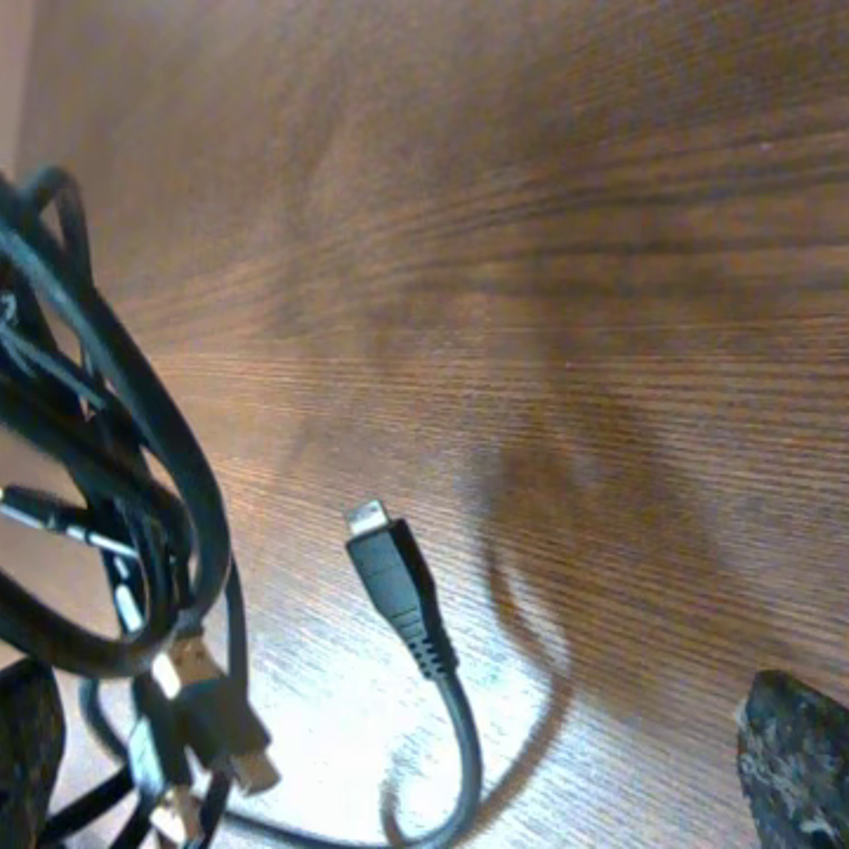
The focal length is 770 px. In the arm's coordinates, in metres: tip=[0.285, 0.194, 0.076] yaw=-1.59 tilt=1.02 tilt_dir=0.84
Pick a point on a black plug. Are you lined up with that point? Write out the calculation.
Black plug: pixel (411, 602)
Going straight down, the gripper lands at: (759, 648)
Error right in the image ≈ -0.072 m
Error up in the image ≈ 0.007 m
Image right, in the arm's axes = (cos(yaw), sin(yaw)) = (cos(-1.59), sin(-1.59)) = (-0.019, -1.000)
Image up, in the arm's axes = (-sin(yaw), cos(yaw)) = (1.000, -0.019)
Move = error right * image right + error up * image up = -0.072 * (-0.019, -1.000) + 0.007 * (1.000, -0.019) = (0.008, 0.072) m
Target = tip + move = (0.285, 0.194) + (0.008, 0.072) = (0.293, 0.266) m
Distance to move = sqrt(0.008^2 + 0.072^2) = 0.072 m
Lined up (within 0.02 m)? 0.072 >= 0.02, so no
